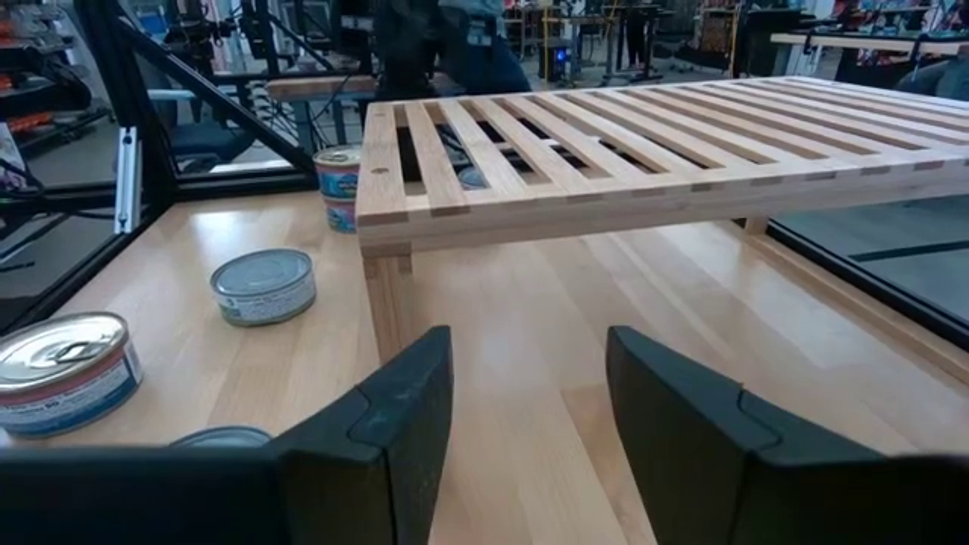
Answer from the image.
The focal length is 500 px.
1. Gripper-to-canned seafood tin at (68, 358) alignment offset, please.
27.7 cm to the left, 10.6 cm down
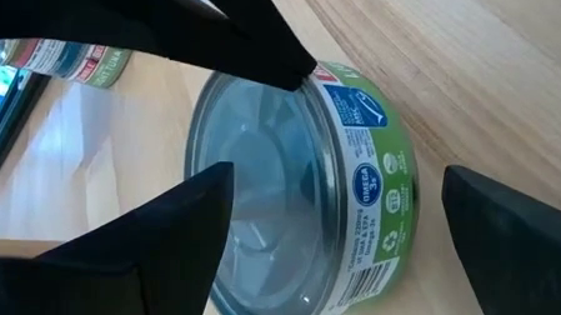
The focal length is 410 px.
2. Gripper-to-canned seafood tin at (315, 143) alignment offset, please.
0.7 cm to the left, 1.2 cm up
